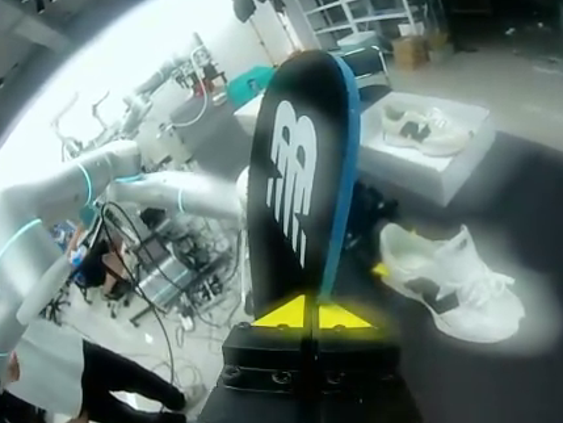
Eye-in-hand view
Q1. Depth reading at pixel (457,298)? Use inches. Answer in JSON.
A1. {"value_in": 13.4}

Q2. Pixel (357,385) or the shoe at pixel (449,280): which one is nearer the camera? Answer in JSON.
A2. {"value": "pixel (357,385)"}

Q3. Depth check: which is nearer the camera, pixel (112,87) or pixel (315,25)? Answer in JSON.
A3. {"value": "pixel (112,87)"}

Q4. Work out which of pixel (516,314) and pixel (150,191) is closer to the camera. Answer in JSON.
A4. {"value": "pixel (516,314)"}

